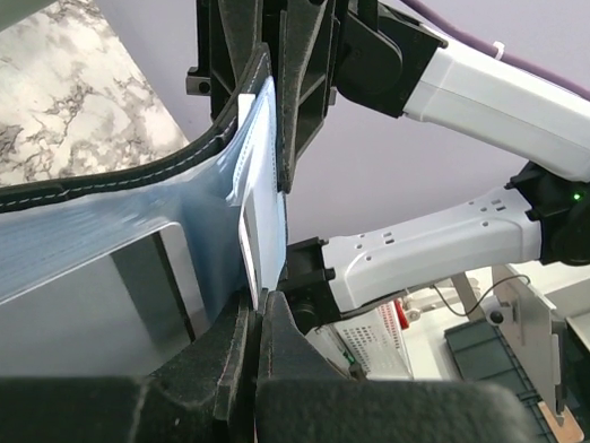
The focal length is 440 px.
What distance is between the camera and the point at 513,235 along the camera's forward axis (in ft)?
1.307

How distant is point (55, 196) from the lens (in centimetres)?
9.8

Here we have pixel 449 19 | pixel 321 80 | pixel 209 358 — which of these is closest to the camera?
pixel 209 358

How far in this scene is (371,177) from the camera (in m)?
0.728

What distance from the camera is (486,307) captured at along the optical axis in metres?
0.870

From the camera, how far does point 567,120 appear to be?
339 mm

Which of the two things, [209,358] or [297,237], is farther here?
[297,237]

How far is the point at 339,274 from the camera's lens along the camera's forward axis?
41.7cm

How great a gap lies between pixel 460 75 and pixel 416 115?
0.126 feet

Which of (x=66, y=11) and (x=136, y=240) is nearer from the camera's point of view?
(x=136, y=240)

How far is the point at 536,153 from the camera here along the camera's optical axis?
35.3cm

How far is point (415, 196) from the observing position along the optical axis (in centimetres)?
74.0

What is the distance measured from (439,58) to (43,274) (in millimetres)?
281

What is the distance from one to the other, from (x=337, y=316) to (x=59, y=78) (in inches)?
14.13

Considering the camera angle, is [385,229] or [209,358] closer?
[209,358]

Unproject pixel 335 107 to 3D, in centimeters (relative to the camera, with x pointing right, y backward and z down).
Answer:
(5.9, -67.2, -16.8)

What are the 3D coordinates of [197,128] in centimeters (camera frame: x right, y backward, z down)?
(-14.9, -67.7, -14.1)

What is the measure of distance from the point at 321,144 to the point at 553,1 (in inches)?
13.77

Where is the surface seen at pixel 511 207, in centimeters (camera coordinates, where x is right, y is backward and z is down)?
(19.8, -41.1, -1.3)

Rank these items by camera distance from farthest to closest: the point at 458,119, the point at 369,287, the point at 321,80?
the point at 369,287, the point at 458,119, the point at 321,80

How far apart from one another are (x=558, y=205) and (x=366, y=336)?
25.42 inches

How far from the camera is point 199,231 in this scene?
0.114 metres

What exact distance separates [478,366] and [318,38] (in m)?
2.658
